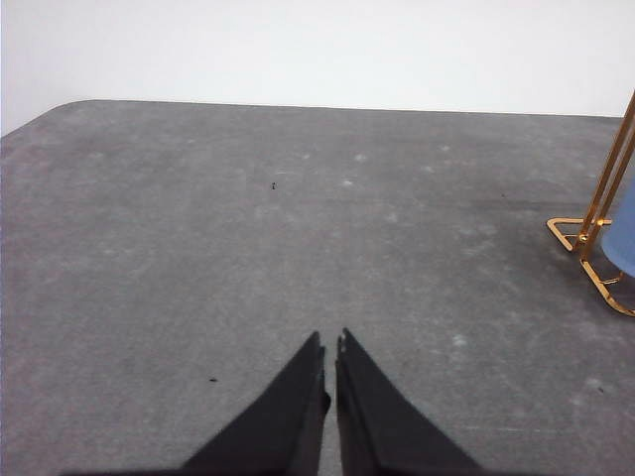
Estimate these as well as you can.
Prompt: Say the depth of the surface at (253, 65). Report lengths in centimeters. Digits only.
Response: 67.1

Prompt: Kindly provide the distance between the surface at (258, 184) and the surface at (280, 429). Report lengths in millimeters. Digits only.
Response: 406

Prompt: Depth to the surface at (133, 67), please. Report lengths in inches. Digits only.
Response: 26.5

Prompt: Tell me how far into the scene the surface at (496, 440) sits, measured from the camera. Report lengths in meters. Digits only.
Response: 0.228

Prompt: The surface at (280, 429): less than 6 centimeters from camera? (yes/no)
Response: No.

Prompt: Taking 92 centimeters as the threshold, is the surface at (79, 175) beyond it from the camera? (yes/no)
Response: No.

